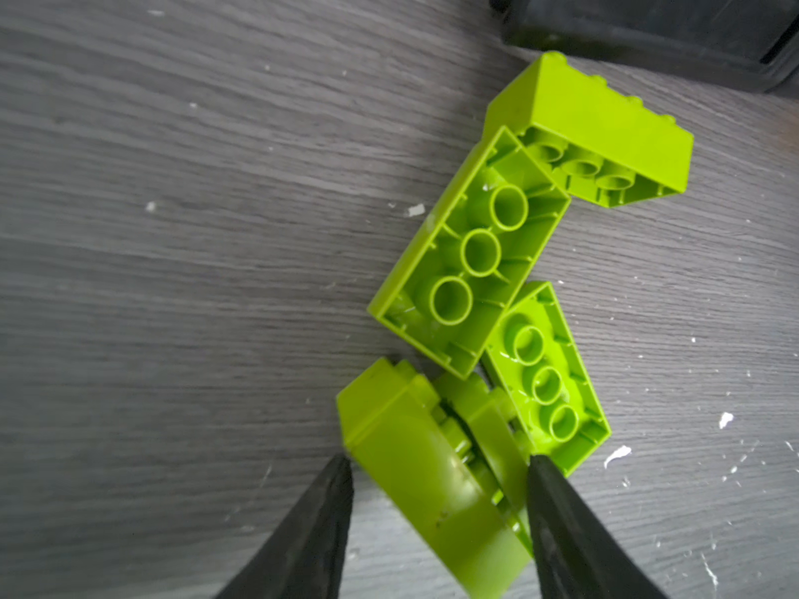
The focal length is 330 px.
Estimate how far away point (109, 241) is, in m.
0.085
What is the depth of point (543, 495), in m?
0.081
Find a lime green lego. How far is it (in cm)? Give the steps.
Position in the image: (614, 152)
Opposite edges: (504, 89), (684, 191)
Size in the image = √((684 - 504)² + (191 - 89)²) = 207 px
Actual size ≈ 6.8 cm
Distance from the camera = focal length × actual size / size in the image = 330 × 6.8 / 207 = 10.8 cm
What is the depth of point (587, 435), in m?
0.129
